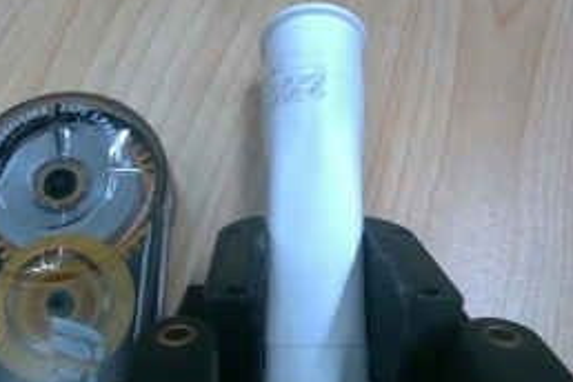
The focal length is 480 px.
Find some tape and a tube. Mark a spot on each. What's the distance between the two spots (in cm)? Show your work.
Tape: at (63, 267), depth ≈ 10.0 cm
Tube: at (312, 200), depth ≈ 8.9 cm
Difference across the image ≈ 5.2 cm
Depth difference = 10.0 - 8.9 = 1.1 cm
Distance = √(difference across the image² + depth difference²) = √(5.2² + 1.1²) = 5.3 cm
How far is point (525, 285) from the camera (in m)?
0.11
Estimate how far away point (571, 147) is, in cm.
12.6
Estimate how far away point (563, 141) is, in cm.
12.7
